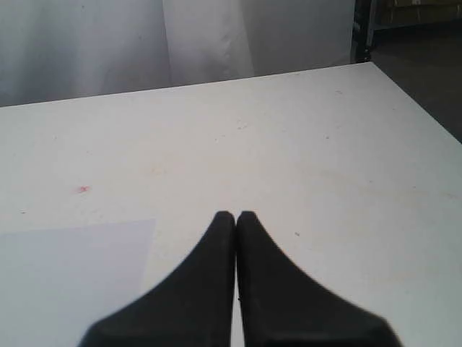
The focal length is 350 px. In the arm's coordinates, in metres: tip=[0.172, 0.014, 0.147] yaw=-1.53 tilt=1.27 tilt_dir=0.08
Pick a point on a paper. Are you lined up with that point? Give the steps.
Paper: at (68, 277)
Where the gripper would land if lowered vertically: below the picture
Gap right in the picture ≈ -0.164 m
Gap up in the picture ≈ 0.120 m
Picture right, in the arm's axes = (cos(yaw), sin(yaw)) = (cos(-1.53), sin(-1.53)) = (0.041, -0.999)
Picture up, in the arm's axes = (-sin(yaw), cos(yaw)) = (0.999, 0.041)
Move = gap right * picture right + gap up * picture up = -0.164 * (0.041, -0.999) + 0.120 * (0.999, 0.041) = (0.113, 0.169) m
Goal = tip + move = (0.172, 0.014) + (0.113, 0.169) = (0.285, 0.183) m
Length of the move = sqrt(0.113^2 + 0.169^2) = 0.203 m
Lined up (within 0.02 m)? 0.203 >= 0.02, so no
